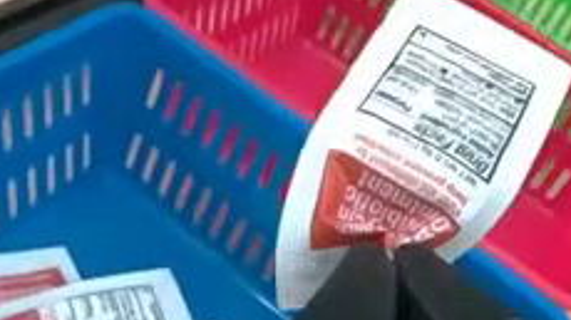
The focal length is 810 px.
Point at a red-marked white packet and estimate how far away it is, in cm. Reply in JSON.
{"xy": [428, 135], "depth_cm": 11.6}
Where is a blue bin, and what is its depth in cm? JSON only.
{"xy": [103, 147], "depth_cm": 24.5}
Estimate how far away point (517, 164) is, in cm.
11.7
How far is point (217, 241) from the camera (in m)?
0.245
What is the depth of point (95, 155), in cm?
24.5
